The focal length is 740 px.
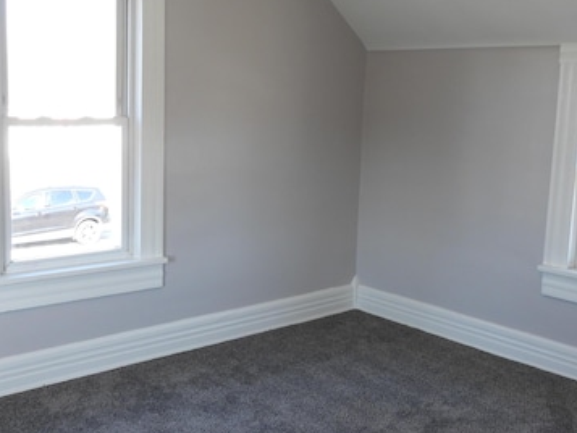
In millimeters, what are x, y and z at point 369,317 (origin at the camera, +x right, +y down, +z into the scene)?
(520, 651, 4799)

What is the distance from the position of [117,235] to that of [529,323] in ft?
7.49

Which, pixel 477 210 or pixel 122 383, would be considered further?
pixel 477 210

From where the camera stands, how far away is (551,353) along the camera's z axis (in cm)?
398

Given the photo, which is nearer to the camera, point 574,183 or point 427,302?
point 574,183

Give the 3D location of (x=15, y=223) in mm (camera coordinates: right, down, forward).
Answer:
(-1292, 34, 3448)

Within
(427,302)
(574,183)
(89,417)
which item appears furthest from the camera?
(427,302)

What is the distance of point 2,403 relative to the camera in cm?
334

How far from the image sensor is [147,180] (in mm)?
3778

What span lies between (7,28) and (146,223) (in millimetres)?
1171

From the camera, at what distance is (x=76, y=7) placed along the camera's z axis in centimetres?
349

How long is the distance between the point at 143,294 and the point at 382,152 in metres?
1.82

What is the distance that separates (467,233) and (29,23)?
104 inches

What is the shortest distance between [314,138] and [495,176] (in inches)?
43.6

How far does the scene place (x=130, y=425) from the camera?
318cm

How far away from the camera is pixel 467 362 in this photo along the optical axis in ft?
13.3

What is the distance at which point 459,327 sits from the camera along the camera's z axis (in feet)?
14.4

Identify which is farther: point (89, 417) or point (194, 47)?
point (194, 47)

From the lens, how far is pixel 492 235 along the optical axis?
4234 mm

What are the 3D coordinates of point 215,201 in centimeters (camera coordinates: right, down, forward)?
(-41, -9, 412)

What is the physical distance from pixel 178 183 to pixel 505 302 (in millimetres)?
1944

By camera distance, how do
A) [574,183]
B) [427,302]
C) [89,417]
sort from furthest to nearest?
[427,302] > [574,183] > [89,417]

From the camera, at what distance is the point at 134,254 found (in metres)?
3.83
